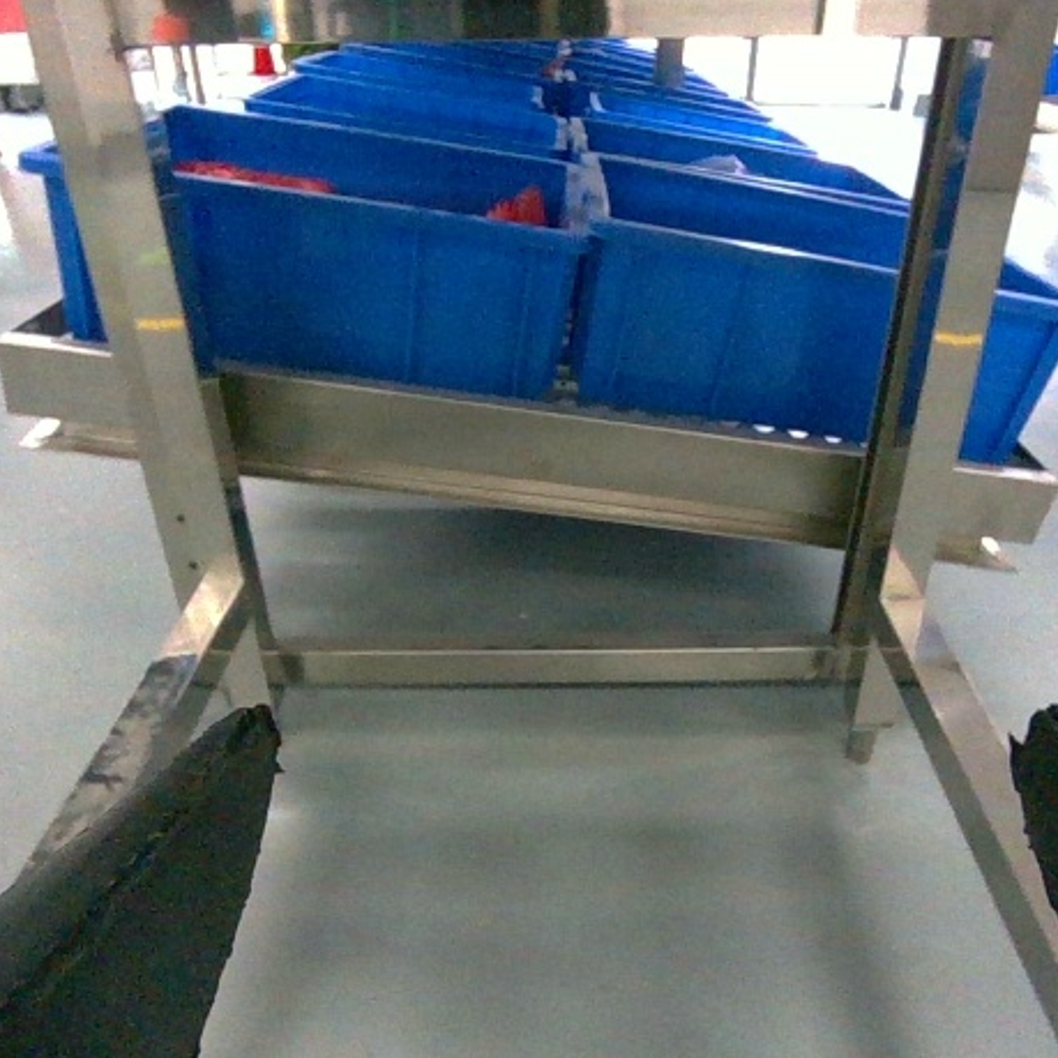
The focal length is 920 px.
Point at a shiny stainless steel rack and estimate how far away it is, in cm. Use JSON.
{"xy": [897, 503], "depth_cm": 75.4}
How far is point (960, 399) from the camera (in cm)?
71.4
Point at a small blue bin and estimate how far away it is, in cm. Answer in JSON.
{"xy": [697, 326], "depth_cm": 85.7}
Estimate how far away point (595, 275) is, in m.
0.828
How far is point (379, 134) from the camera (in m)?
1.079
